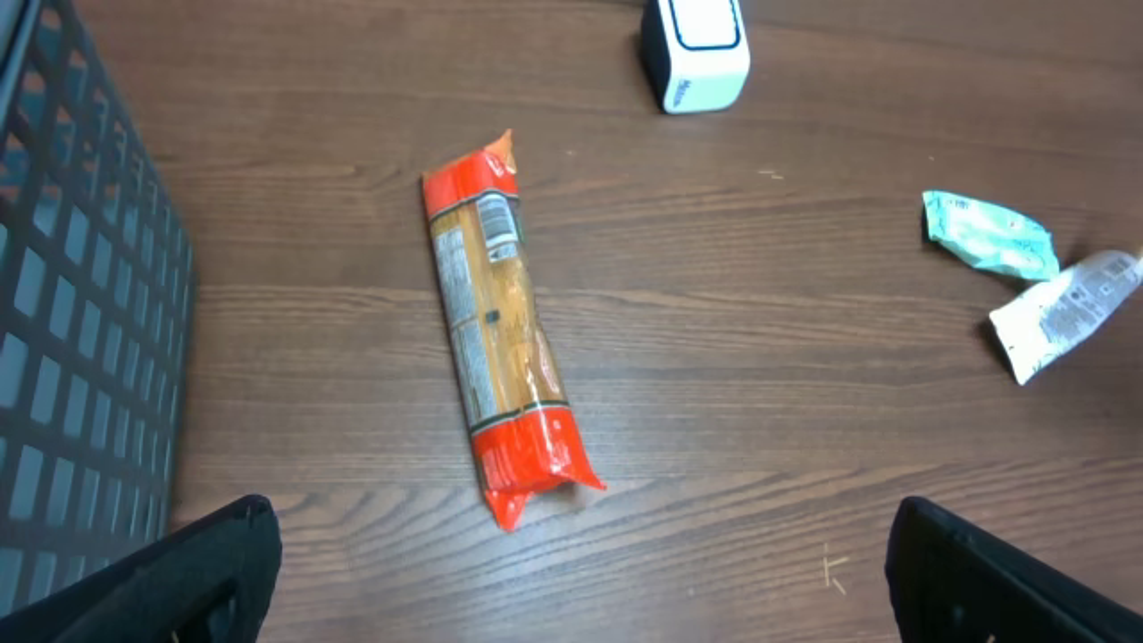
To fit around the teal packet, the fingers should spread 7 centimetres.
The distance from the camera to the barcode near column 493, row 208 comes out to 46 centimetres.
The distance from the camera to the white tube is 55 centimetres.
